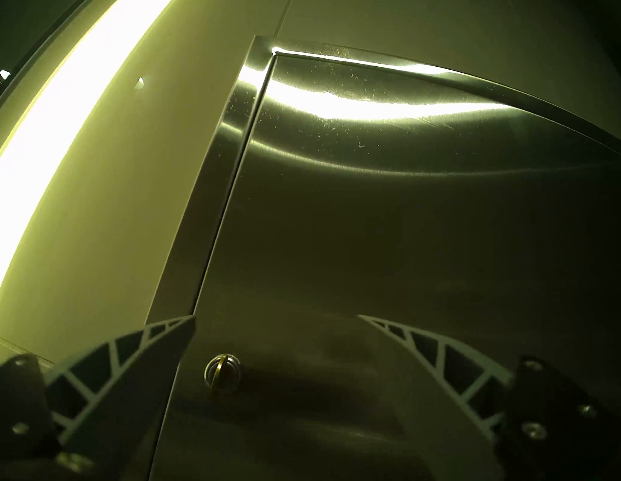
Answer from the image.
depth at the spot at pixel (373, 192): 20 centimeters.
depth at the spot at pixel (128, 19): 26 centimeters.
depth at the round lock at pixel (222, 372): 15 centimeters.
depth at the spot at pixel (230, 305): 16 centimeters.
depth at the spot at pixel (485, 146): 22 centimeters.
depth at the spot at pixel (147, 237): 18 centimeters.
